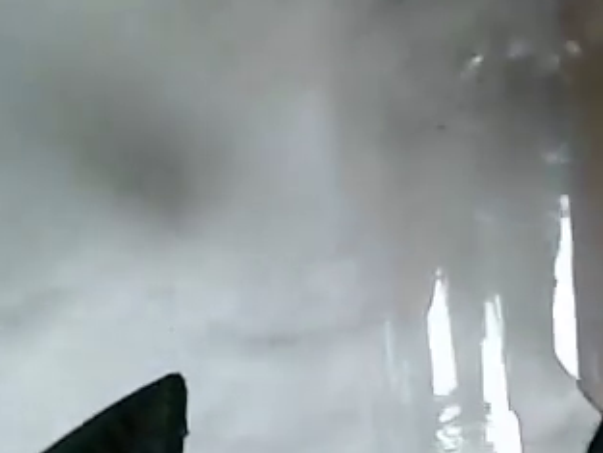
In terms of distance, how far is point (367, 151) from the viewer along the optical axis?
0.15 m

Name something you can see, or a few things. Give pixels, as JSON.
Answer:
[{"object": "uncapped clear bottle", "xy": [499, 145]}]

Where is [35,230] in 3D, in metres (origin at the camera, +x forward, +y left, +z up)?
(0.141, 0.044, -0.001)

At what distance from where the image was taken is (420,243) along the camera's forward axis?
0.513 ft

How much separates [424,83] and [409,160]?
0.01 m

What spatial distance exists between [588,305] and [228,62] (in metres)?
0.08

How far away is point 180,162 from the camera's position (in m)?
0.14

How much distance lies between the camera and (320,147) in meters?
0.15

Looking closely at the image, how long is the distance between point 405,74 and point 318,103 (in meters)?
0.01

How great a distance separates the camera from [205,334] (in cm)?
15.0

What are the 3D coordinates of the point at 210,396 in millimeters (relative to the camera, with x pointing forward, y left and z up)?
(153, 16, -30)

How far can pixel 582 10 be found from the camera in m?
0.15

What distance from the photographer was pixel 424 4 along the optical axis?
14.8cm

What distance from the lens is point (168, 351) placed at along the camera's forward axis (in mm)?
150
